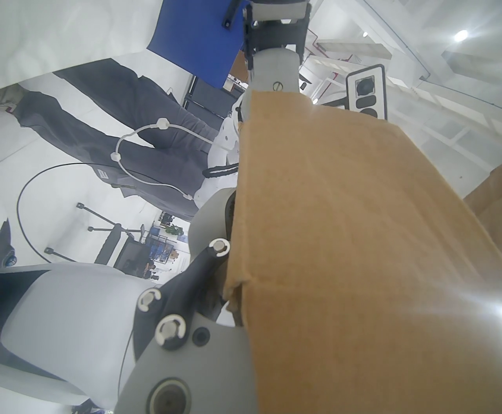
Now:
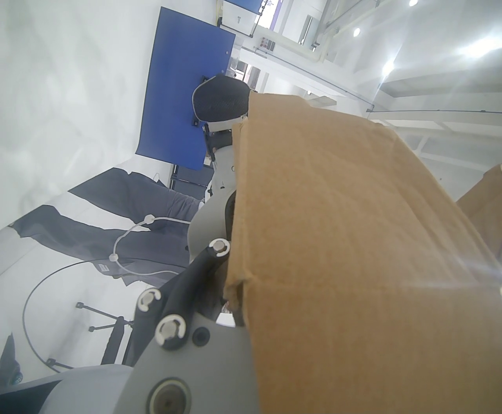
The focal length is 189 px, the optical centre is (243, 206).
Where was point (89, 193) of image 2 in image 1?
[93, 90]
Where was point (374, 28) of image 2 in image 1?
out of view
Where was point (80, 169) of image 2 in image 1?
[77, 47]
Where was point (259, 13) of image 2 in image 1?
out of view
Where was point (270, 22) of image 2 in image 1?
out of view
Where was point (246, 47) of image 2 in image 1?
out of view
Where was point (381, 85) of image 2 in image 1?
[446, 53]
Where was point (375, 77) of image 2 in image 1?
[444, 41]
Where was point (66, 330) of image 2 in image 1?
[66, 225]
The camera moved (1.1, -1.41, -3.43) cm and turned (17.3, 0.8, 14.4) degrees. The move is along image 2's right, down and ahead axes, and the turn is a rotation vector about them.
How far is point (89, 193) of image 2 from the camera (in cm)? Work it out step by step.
In image 1: (93, 90)
Lens distortion: too large to triangulate
Depth ~ 83.3 cm
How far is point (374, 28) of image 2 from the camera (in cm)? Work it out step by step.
In image 1: out of view, so can't triangulate
Depth ~ 457.6 cm
